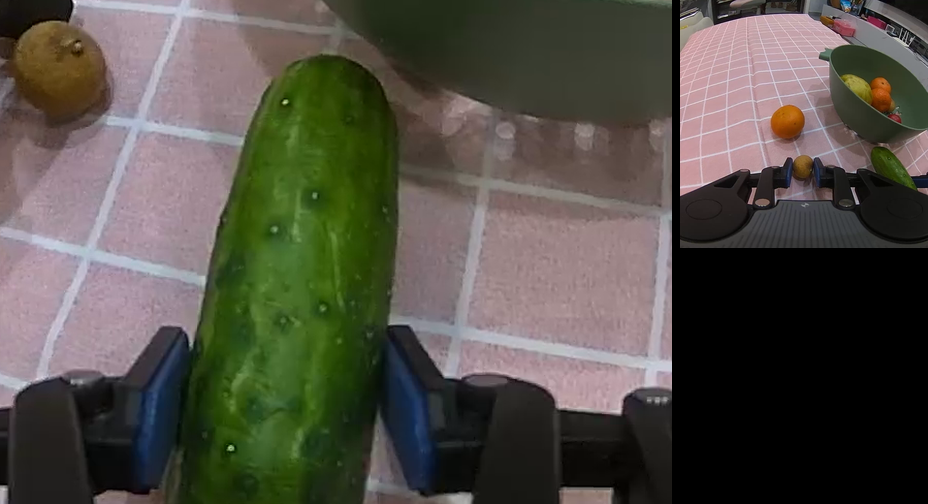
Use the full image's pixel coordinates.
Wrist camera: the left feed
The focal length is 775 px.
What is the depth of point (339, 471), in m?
0.116
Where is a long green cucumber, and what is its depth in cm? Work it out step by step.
Location: (296, 292)
Opposite edges: (205, 286), (389, 316)
Span in pixels = √((389 − 205)² + (316 − 286)²) = 186 px
Actual span ≈ 3.2 cm
Depth = focal length × actual span ÷ span in pixels = 775 × 3.2 ÷ 186 = 13.3 cm
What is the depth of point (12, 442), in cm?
8.0
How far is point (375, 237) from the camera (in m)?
0.136
